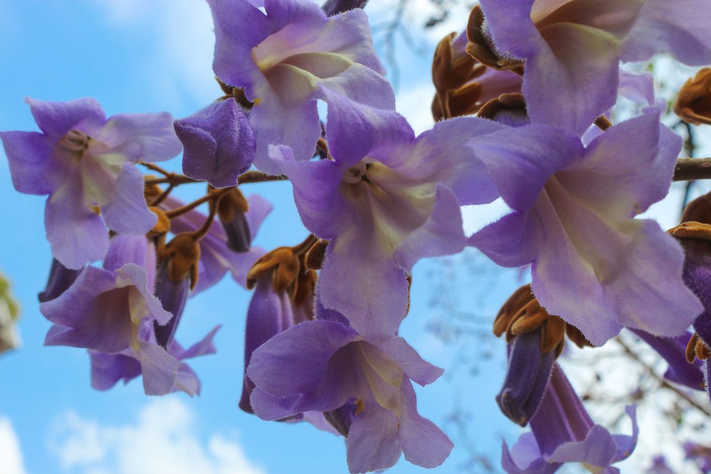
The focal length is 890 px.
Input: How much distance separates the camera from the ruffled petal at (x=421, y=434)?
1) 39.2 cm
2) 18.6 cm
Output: 2
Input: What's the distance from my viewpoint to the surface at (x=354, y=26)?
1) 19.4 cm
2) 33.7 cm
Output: 1
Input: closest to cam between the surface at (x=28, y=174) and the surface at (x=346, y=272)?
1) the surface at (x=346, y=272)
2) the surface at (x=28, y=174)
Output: 1
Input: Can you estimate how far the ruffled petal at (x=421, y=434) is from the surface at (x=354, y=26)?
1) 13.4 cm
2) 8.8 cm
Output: 2
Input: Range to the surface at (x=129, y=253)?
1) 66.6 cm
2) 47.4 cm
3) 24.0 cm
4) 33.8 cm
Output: 3
